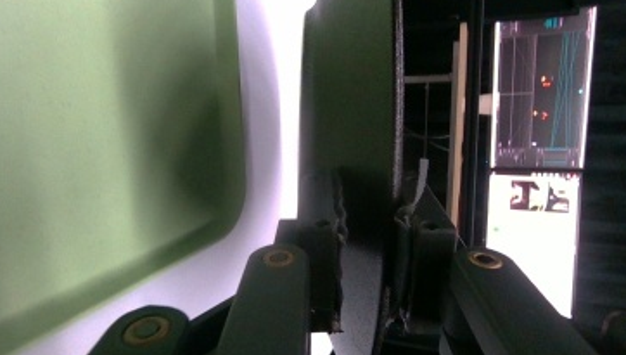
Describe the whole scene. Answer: The dark fingers of a gripper reach up from the bottom of the photo, around a dark upright piece. On the left is a large pale green surface with a rounded corner and a bright whitish border. The right side is mostly dark, apart from two lit screens.
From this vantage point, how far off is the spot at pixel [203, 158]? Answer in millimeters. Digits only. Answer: 237
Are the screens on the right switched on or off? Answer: The screens on the right are switched on.
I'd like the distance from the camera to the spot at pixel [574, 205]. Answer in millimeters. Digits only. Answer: 1533
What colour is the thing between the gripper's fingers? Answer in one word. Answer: Black
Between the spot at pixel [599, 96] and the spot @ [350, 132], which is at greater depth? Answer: spot at pixel [599, 96]
